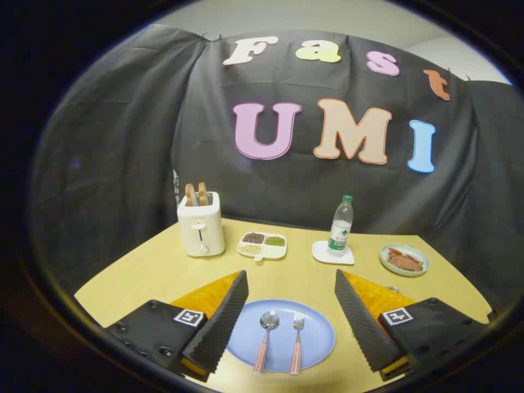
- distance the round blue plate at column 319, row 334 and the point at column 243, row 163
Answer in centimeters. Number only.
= 76.1
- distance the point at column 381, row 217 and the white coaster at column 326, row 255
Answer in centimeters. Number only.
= 42.1
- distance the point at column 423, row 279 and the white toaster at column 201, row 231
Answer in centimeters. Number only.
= 68.0
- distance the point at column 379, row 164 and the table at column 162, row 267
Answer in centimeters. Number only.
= 92.8
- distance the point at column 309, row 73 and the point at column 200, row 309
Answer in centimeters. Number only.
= 94.5
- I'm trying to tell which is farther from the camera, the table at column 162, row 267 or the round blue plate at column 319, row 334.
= table
